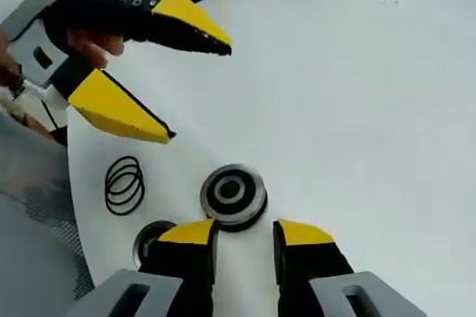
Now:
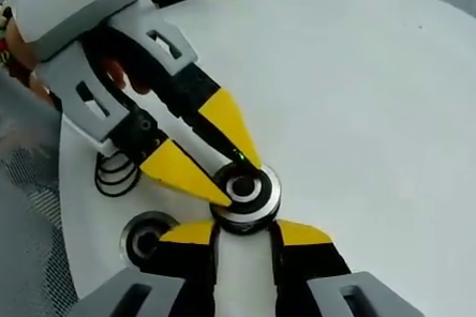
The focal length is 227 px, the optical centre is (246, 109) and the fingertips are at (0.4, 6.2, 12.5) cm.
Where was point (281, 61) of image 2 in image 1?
[259, 62]
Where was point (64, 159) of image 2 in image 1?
[75, 187]
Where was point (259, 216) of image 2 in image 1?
[246, 214]
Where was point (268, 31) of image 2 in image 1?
[245, 35]
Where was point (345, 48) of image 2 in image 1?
[322, 38]
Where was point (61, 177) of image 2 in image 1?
[75, 204]
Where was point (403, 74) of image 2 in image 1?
[383, 52]
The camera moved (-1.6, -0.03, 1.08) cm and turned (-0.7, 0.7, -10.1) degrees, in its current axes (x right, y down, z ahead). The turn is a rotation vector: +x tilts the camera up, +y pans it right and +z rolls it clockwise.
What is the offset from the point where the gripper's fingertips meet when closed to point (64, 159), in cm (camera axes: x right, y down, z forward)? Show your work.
Match in image 1: (75, 187)
Lens distortion: too large to triangulate
Depth by eye ≈ 16.7 cm
Right of the camera ≈ -17.9 cm
Down from the camera ≈ 4.8 cm
Offset = (right, down, depth) - fingertips = (-17.9, 4.8, 16.7) - (0.4, 6.2, 12.5) = (-18.3, -1.4, 4.2) cm
Between the fingers? no
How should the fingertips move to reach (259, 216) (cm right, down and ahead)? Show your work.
Match in image 1: (246, 214)
Lens distortion: too large to triangulate
Depth by eye ≈ 10.9 cm
Right of the camera ≈ 0.7 cm
Down from the camera ≈ 5.5 cm
Offset = (right, down, depth) - fingertips = (0.7, 5.5, 10.9) - (0.4, 6.2, 12.5) = (0.3, -0.7, -1.6) cm
Between the fingers? yes
